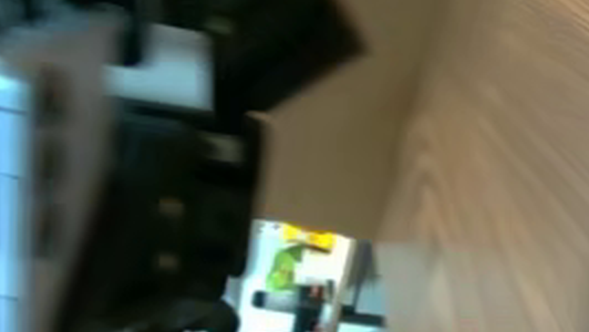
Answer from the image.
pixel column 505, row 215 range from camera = 0.457 m
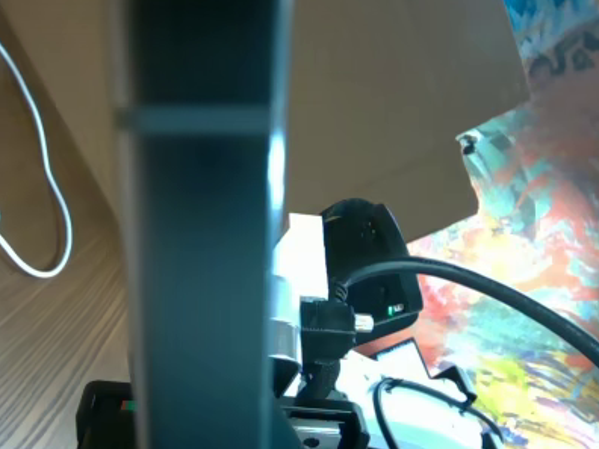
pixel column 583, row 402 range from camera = 2.944 m
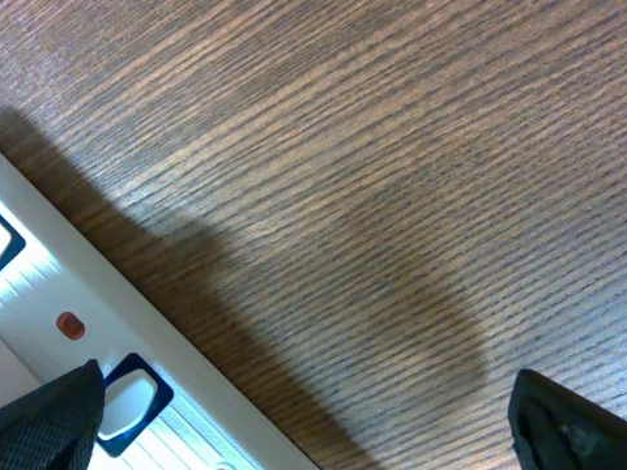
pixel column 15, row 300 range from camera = 0.105 m
